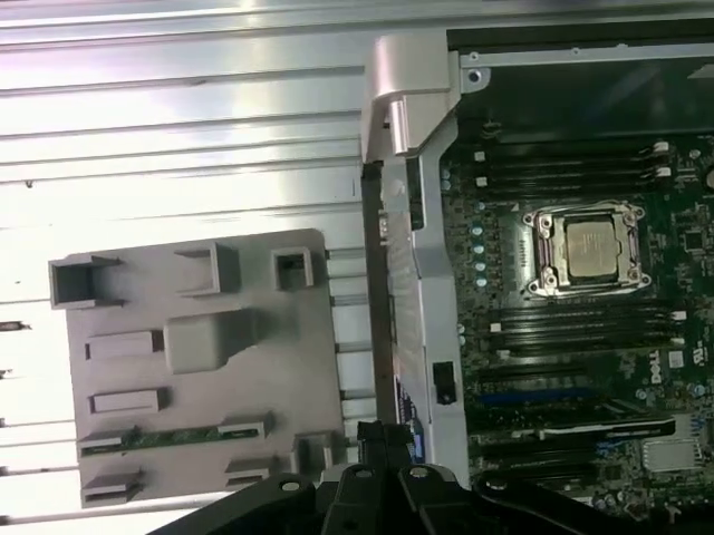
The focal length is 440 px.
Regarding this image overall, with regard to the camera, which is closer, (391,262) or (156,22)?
(391,262)

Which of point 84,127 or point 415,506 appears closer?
point 415,506

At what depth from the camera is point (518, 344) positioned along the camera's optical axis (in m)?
0.35

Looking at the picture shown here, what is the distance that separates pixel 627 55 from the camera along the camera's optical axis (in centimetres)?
21.5

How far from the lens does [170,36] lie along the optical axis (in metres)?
0.38

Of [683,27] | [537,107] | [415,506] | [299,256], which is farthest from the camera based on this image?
[299,256]

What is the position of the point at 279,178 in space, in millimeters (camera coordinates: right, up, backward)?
(-64, 81, -376)

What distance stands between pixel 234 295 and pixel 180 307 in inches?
1.80

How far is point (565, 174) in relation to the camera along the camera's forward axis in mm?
361

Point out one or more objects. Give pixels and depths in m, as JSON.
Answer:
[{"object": "grey tray", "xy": [279, 368], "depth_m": 0.363}]

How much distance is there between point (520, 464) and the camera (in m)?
0.35

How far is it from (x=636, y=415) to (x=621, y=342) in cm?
8.2

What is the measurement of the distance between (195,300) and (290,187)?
0.12m

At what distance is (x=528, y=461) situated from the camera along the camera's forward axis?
0.35 m

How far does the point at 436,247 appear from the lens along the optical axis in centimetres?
22.1

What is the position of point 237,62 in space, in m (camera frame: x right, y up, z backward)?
(-0.102, 0.182, -0.379)

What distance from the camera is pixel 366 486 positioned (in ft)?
0.34

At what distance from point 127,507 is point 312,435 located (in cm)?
16.8
